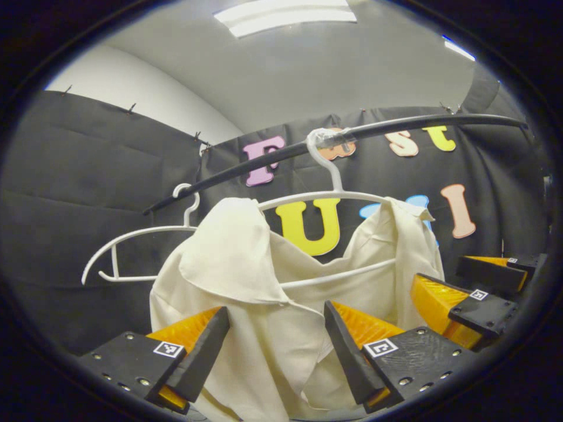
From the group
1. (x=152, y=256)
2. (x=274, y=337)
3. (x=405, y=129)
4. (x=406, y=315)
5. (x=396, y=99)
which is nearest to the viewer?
(x=274, y=337)

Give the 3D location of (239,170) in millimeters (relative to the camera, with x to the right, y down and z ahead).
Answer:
(-64, -70, 274)

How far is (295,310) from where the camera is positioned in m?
0.133

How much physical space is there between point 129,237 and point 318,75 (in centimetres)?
286.9

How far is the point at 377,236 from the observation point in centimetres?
22.3

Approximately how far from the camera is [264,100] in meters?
2.492

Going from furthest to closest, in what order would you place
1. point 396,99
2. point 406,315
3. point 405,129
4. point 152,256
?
point 396,99 → point 152,256 → point 405,129 → point 406,315

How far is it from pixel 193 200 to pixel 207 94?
2.450 metres

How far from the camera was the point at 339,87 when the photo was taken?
6.671 feet

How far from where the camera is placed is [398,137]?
79.3 centimetres

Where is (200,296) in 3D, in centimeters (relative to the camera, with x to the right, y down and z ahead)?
(-6.6, 8.0, 12.7)

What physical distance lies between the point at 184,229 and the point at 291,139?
1005 millimetres

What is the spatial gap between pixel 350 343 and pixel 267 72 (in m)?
2.913

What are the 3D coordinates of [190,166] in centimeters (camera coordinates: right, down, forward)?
(-65.1, -36.6, 120.3)

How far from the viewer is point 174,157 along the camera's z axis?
1.079 meters

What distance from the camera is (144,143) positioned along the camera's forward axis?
0.860 m

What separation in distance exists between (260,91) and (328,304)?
306.2 centimetres

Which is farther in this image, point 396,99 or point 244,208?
point 396,99

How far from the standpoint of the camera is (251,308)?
0.434ft

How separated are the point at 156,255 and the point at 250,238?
0.842 metres

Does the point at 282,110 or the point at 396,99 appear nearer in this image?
the point at 396,99

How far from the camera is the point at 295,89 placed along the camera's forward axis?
225.7 centimetres

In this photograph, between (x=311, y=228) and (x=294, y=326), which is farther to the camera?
(x=311, y=228)
